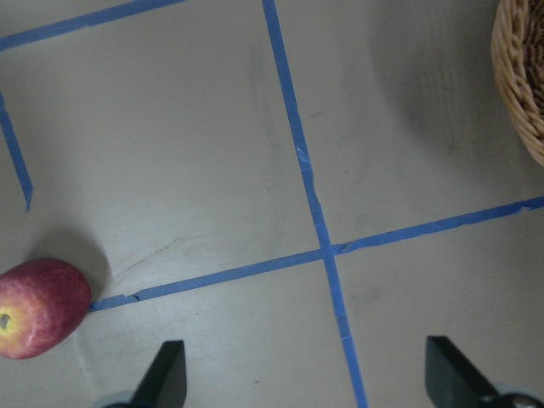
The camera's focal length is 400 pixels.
Any idea how far point (445, 41) is from point (76, 300)? (in cm) -> 37.5 cm
Would point (432, 217) be more than 24 cm from the camera in this shot? -> yes
closer to camera: point (445, 41) or point (178, 331)? -> point (445, 41)
